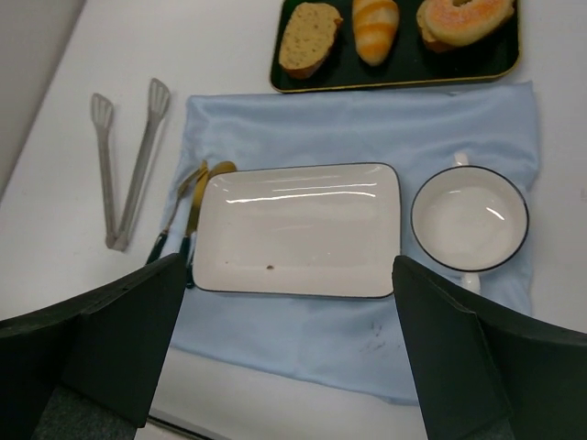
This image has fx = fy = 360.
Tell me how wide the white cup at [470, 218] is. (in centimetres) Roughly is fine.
about 11 centimetres
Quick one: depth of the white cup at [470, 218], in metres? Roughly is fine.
about 0.37 metres
